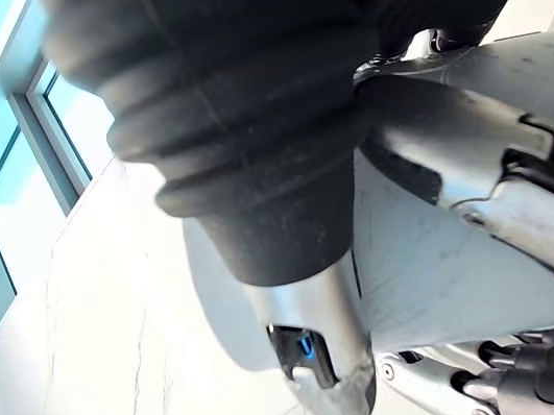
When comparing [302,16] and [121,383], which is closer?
[302,16]

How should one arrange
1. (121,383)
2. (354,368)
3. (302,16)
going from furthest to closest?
(121,383) > (354,368) > (302,16)

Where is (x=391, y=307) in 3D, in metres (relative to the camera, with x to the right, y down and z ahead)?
(0.031, 0.027, 0.084)

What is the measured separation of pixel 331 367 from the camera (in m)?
0.071

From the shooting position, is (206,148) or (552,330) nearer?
(206,148)

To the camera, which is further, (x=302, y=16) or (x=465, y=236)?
(x=465, y=236)

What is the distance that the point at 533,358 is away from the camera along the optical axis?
8.6 cm

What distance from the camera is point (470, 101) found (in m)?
0.059

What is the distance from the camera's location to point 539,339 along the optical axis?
89 millimetres

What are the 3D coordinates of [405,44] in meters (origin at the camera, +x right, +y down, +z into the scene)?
(0.034, -0.043, 0.081)

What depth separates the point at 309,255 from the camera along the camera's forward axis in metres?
0.063

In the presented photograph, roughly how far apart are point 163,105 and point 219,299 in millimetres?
61

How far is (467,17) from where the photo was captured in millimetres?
73

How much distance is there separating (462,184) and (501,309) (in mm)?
38

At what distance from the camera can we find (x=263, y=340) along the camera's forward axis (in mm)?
91

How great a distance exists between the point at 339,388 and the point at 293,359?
0.041 feet

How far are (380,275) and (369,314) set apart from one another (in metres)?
0.011

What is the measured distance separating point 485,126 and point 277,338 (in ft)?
0.201

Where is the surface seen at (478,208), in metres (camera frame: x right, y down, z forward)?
(0.039, 0.000, 0.059)

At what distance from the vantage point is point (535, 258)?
0.061m

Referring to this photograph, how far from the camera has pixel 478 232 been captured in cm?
7.3

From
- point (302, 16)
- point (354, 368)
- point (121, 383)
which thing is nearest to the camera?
point (302, 16)

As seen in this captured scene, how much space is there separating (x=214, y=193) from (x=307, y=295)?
30 millimetres
